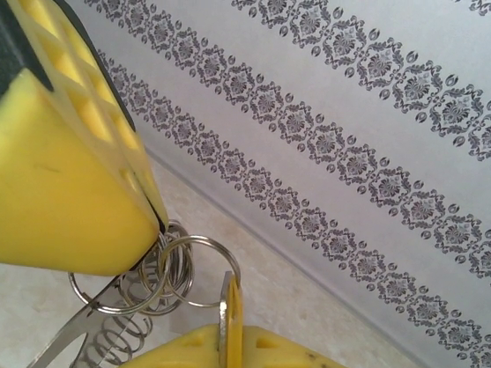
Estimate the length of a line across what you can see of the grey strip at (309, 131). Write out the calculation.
Physical span ≈ 6.7 cm
Edge pixels: (298, 149), (321, 114)
Span in the image = √((321 − 298)² + (149 − 114)²) = 42 px
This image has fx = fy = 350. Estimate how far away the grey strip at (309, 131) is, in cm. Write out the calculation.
Depth = focal length × physical span / span in the image = 350 × 6.7 / 42 = 55.8 cm
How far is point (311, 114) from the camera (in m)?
0.55
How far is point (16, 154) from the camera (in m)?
0.05
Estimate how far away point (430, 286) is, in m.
0.56
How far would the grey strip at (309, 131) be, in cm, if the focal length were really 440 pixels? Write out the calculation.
Depth = focal length × physical span / span in the image = 440 × 6.7 / 42 = 70.2 cm
